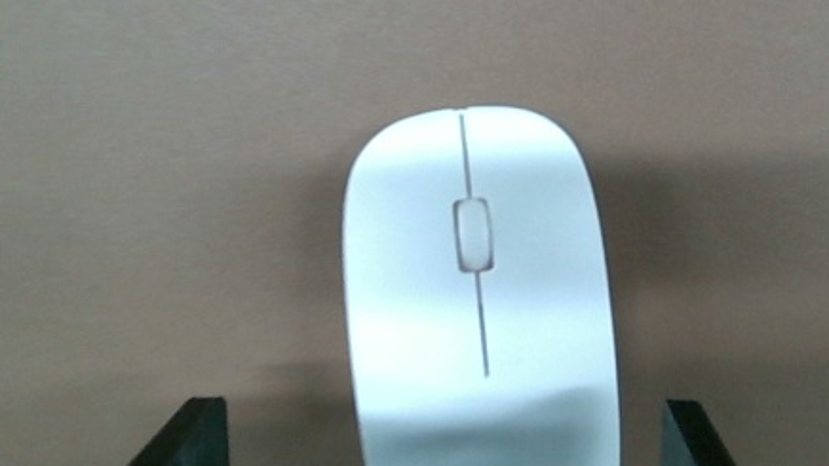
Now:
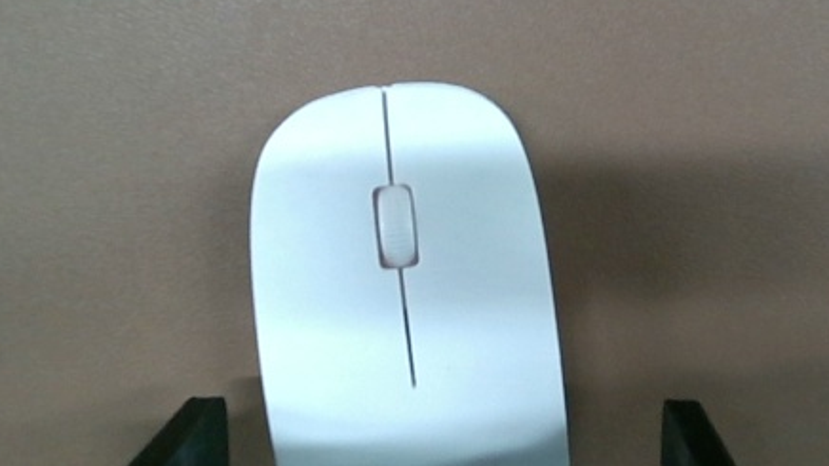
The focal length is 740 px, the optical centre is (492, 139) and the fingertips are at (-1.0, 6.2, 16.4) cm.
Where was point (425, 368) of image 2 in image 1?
[497, 360]
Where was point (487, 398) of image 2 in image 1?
[550, 383]
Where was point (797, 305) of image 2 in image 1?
[821, 303]
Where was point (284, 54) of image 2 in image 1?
[369, 77]
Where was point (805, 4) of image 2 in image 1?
out of view
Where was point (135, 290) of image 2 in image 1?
[232, 284]
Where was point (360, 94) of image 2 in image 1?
[439, 116]
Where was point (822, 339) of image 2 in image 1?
out of view
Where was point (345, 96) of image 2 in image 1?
[425, 117]
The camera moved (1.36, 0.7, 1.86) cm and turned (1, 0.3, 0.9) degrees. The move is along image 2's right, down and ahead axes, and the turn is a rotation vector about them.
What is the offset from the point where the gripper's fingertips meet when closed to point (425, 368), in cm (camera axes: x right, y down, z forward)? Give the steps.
Same point in image 1: (497, 360)
Lens distortion: small
With the camera's turn undone = (497, 360) rotated by (-1, -0.3, -0.9) degrees = (497, 374)
Shift in x = 497 - 425 = 72 px
Pixels from centre = 497 - 492 = 5 px
Depth = (focal length × move right - pixels from centre × move ahead) / shift = (740 × 1.36 - 5 × 1.86) / 72 = (1006.4 - 9.3) / 72 = 997.1 / 72 = 13.8 cm
Right of the camera = (x - centre x) × depth / focal length = (425 - 492) × 13.8 / 740 = -1.2 cm
Down from the camera = (y - centre y) × depth / focal length = (368 - 139) × 13.8 / 740 = 4.3 cm
From the fingertips = (right, down, depth) - fingertips = (-1.2, 4.3, 13.8) - (-1.0, 6.2, 16.4) = (-0.2, -1.9, -2.6) cm
Between the fingers? no
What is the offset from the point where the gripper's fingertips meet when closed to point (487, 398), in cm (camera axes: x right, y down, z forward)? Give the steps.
Same point in image 1: (550, 383)
Lens distortion: small
With the camera's turn undone = (550, 383) rotated by (-1, -0.3, -0.9) degrees = (550, 396)
Shift in x = 550 - 487 = 63 px
Pixels from centre = 550 - 492 = 58 px
Depth = (focal length × move right - pixels from centre × move ahead) / shift = (740 × 1.36 - 58 × 1.86) / 63 = (1006.4 - 107.88) / 63 = 898.52 / 63 = 14.3 cm
Right of the camera = (x - centre x) × depth / focal length = (487 - 492) × 14.3 / 740 = -0.1 cm
Down from the camera = (y - centre y) × depth / focal length = (398 - 139) × 14.3 / 740 = 5.0 cm
From the fingertips = (right, down, depth) - fingertips = (-0.1, 5.0, 14.3) - (-1.0, 6.2, 16.4) = (0.9, -1.2, -2.1) cm
Between the fingers? maybe
